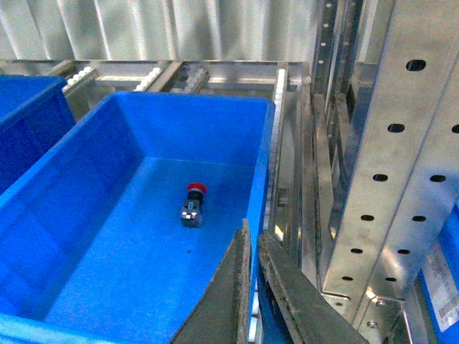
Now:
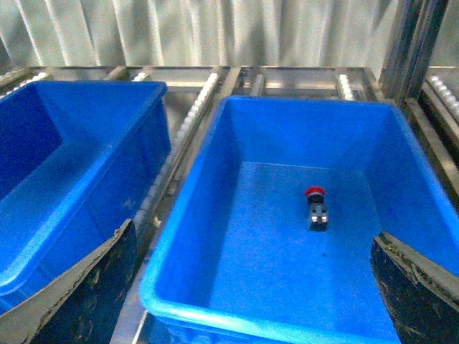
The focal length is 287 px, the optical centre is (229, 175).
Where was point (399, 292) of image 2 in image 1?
on the gripper
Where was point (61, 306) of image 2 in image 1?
on the gripper
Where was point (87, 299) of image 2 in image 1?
on the gripper
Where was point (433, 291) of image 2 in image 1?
on the gripper
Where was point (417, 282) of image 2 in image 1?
on the gripper
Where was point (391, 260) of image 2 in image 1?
on the gripper
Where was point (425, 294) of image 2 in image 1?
on the gripper
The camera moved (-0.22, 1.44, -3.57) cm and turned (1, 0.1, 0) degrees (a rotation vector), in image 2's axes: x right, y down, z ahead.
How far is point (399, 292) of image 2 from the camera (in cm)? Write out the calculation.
In image 1: it moves with the camera, so can't triangulate
Depth: about 8.2 cm
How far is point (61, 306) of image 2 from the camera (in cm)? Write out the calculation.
In image 1: it moves with the camera, so can't triangulate
Depth: about 6.4 cm
